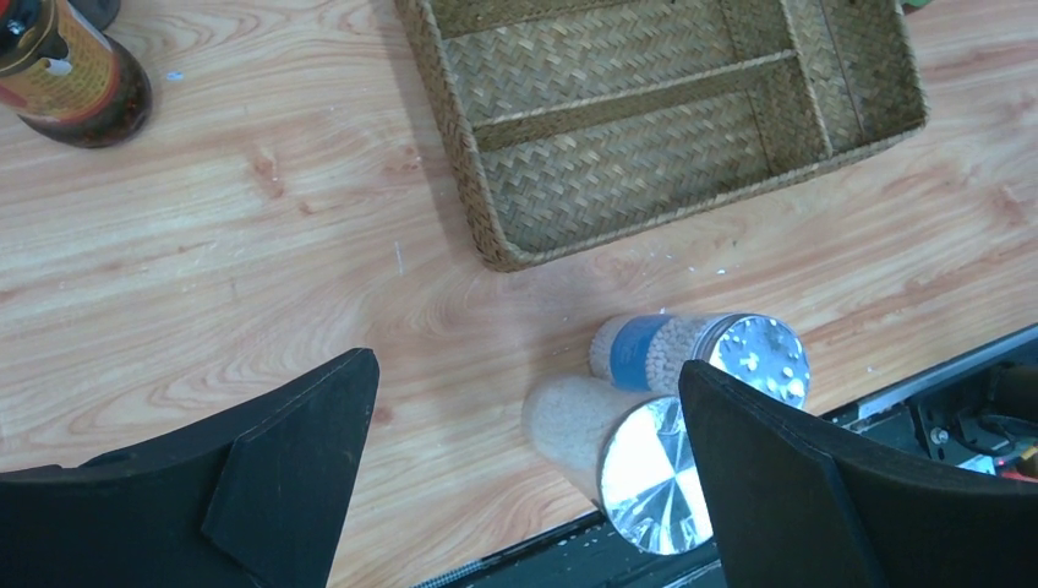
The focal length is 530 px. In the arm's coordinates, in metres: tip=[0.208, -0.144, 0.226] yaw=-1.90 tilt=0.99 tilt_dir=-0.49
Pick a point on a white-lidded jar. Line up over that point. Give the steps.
White-lidded jar: pixel (643, 346)
Spot straight below the gripper: (451, 355)
Gap right in the picture ≈ 0.100 m
Gap up in the picture ≈ 0.009 m
Picture right, in the arm's axes = (cos(yaw), sin(yaw)) = (cos(-1.90), sin(-1.90)) = (-0.323, -0.946)
Picture up, in the arm's axes = (-sin(yaw), cos(yaw)) = (0.946, -0.323)
Move = gap right × picture right + gap up × picture up = 0.100 × (-0.323, -0.946) + 0.009 × (0.946, -0.323) = (-0.024, -0.098) m
Target = tip + move = (0.208, -0.144) + (-0.024, -0.098) = (0.184, -0.242) m
Length of the move = √((-0.024)² + (-0.098)²) = 0.101 m
Lined up before the move (within 0.02 m)? 0.101 ≥ 0.02, so no
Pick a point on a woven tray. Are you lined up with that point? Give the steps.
Woven tray: pixel (715, 119)
Spot straight below the gripper: (451, 355)
Gap right in the picture ≈ 0.200 m
Gap up in the picture ≈ 0.189 m
Picture right, in the arm's axes = (cos(yaw), sin(yaw)) = (cos(-1.90), sin(-1.90)) = (-0.323, -0.946)
Picture up, in the arm's axes = (-sin(yaw), cos(yaw)) = (0.946, -0.323)
Move = gap right × picture right + gap up × picture up = 0.200 × (-0.323, -0.946) + 0.189 × (0.946, -0.323) = (0.114, -0.250) m
Target = tip + move = (0.208, -0.144) + (0.114, -0.250) = (0.322, -0.394) m
Length of the move = √(0.114² + (-0.250)²) = 0.275 m
Lined up (within 0.02 m)? 0.275 ≥ 0.02, so no
